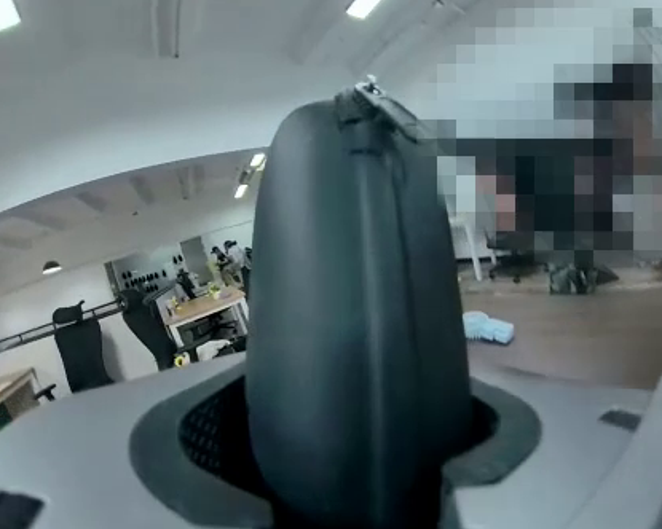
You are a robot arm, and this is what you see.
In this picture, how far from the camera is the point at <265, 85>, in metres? Roughly 2.258 metres.
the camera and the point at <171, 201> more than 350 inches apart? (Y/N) N.
